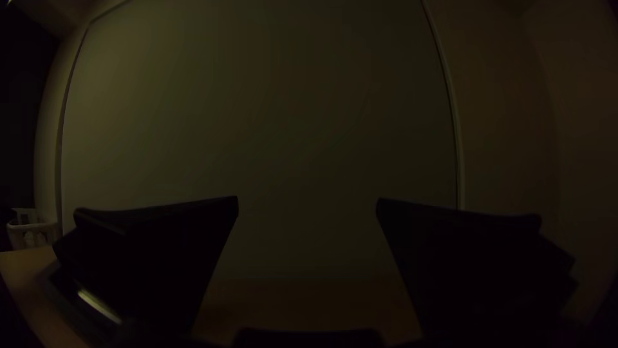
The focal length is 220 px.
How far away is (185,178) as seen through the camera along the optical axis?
600 mm

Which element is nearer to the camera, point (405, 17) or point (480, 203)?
point (480, 203)

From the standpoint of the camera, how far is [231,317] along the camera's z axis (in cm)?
33.3

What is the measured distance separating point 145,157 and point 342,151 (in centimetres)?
65.1

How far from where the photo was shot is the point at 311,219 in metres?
0.59

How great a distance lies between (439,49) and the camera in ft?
2.23

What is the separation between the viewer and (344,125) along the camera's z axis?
630 millimetres

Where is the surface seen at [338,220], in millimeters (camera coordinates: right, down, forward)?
(85, 205, 590)

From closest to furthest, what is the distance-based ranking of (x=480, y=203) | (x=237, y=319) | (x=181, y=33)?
(x=237, y=319)
(x=480, y=203)
(x=181, y=33)

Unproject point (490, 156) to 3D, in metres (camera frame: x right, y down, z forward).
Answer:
(0.641, 0.035, 0.578)

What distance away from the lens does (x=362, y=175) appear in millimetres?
611

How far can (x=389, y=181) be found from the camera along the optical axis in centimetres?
61.0

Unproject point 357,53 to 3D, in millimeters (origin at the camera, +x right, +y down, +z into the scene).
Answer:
(162, -304, 666)

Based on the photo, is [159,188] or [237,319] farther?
[159,188]

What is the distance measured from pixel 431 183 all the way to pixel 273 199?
0.48 metres

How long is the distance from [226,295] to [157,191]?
40.1 cm

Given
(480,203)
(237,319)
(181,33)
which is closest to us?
(237,319)

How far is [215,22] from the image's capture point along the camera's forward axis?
0.68 meters

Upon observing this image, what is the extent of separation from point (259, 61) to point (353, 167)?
1.428ft

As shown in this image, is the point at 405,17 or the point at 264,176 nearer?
the point at 264,176

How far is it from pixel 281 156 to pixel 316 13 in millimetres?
519

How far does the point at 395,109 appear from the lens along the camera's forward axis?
64.1 centimetres

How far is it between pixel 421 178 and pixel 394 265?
0.28m
